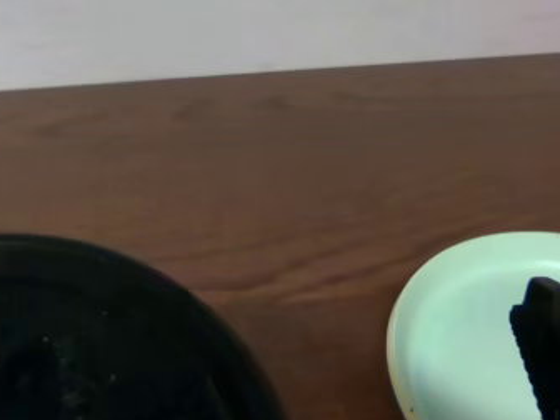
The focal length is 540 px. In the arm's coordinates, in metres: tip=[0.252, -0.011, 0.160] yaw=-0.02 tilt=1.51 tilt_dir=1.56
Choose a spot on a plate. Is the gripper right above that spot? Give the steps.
Plate: pixel (459, 374)
Going straight down, the gripper lands: below the picture
Error right in the picture ≈ 0.109 m
Error up in the picture ≈ 0.120 m
Picture right, in the arm's axes = (cos(yaw), sin(yaw)) = (cos(-0.02), sin(-0.02)) = (1.000, -0.020)
Picture up, in the arm's axes = (-sin(yaw), cos(yaw)) = (0.020, 1.000)
Move = error right × picture right + error up × picture up = 0.109 × (1.000, -0.020) + 0.120 × (0.020, 1.000) = (0.111, 0.118) m
Goal = tip + move = (0.252, -0.011) + (0.111, 0.118) = (0.363, 0.107) m
Distance to move = √(0.111² + 0.118²) = 0.162 m
Lined up (within 0.02 m)? 0.162 ≥ 0.02, so no
